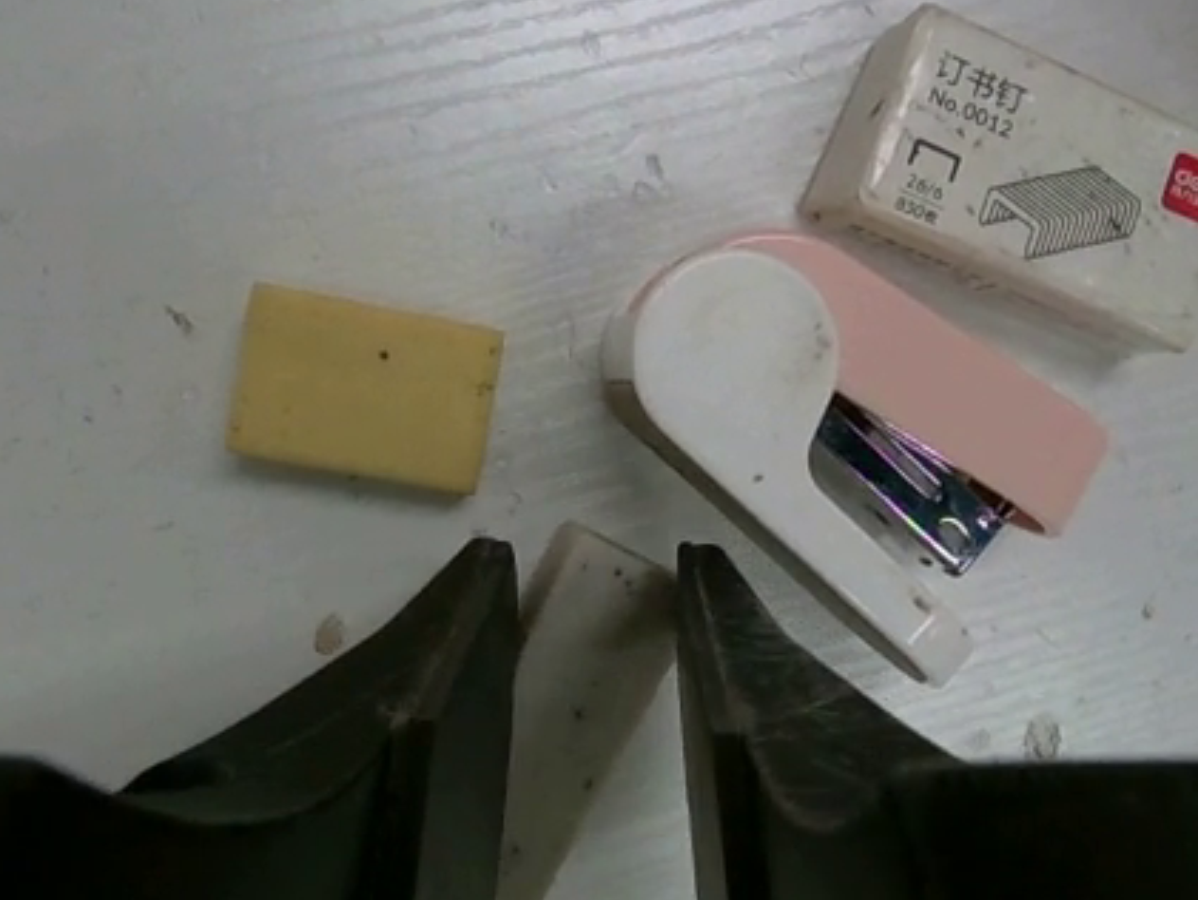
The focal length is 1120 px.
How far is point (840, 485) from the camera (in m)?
0.156
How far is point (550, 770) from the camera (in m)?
0.155
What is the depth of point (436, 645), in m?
0.105
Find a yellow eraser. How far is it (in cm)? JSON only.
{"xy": [354, 385], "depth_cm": 14.2}
